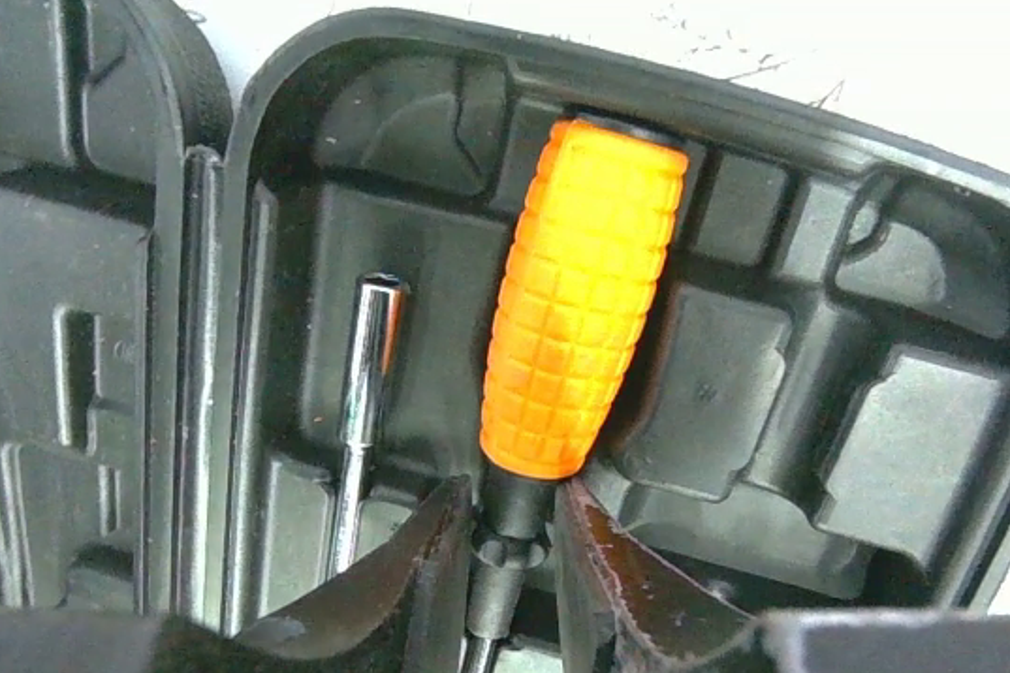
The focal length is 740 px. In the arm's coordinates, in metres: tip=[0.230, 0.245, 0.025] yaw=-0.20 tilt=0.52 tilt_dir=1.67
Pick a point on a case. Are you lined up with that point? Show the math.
Case: at (871, 358)
Going straight down, the gripper lands at: (513, 495)
Gap right in the picture ≈ 0.064 m
Gap up in the picture ≈ 0.032 m
Picture right, in the arm's axes = (cos(yaw), sin(yaw)) = (cos(-0.20), sin(-0.20)) = (0.980, -0.199)
Picture up, in the arm's axes = (-sin(yaw), cos(yaw)) = (0.199, 0.980)
Move = gap right × picture right + gap up × picture up = 0.064 × (0.980, -0.199) + 0.032 × (0.199, 0.980) = (0.069, 0.019) m
Goal = tip + move = (0.230, 0.245) + (0.069, 0.019) = (0.299, 0.264) m
Length of the move = √(0.069² + 0.019²) = 0.072 m
Lined up (within 0.02 m)? 0.072 ≥ 0.02, so no
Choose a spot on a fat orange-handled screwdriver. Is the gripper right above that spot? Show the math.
Fat orange-handled screwdriver: at (595, 224)
Going straight down, the gripper lands at: (513, 495)
Gap right in the picture ≈ 0.015 m
Gap up in the picture ≈ 0.055 m
Picture right, in the arm's axes = (cos(yaw), sin(yaw)) = (cos(-0.20), sin(-0.20)) = (0.980, -0.199)
Picture up, in the arm's axes = (-sin(yaw), cos(yaw)) = (0.199, 0.980)
Move = gap right × picture right + gap up × picture up = 0.015 × (0.980, -0.199) + 0.055 × (0.199, 0.980) = (0.026, 0.051) m
Goal = tip + move = (0.230, 0.245) + (0.026, 0.051) = (0.256, 0.296) m
Length of the move = √(0.026² + 0.051²) = 0.057 m
Lined up (within 0.02 m)? 0.057 ≥ 0.02, so no
